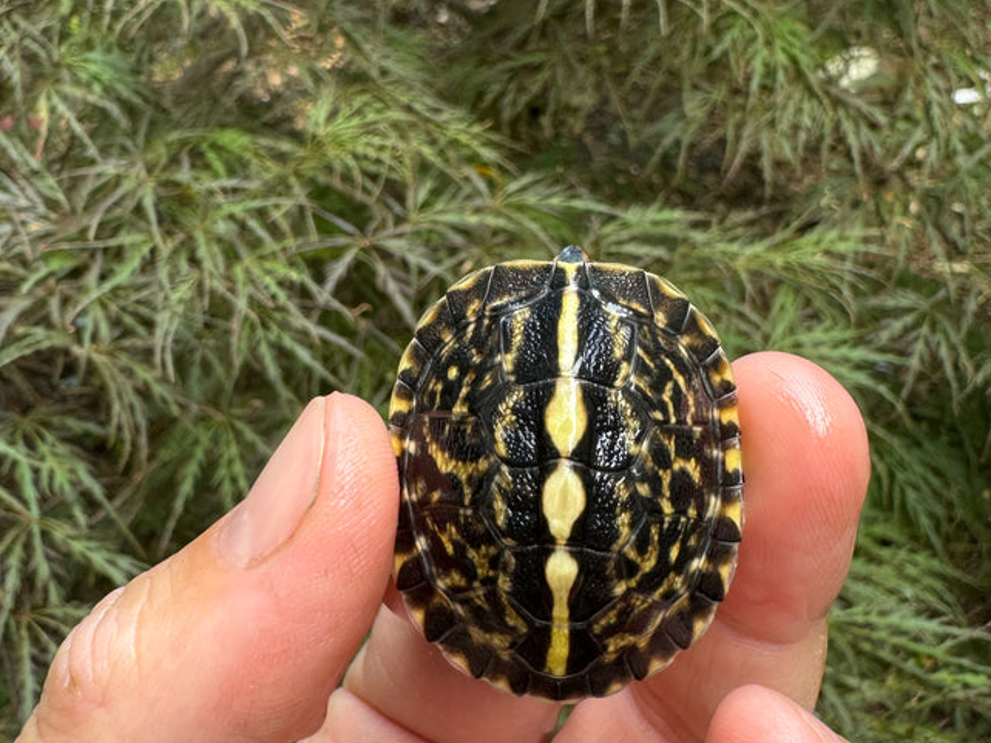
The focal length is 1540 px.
* **the turtle shell width across:** 2.6 centimetres
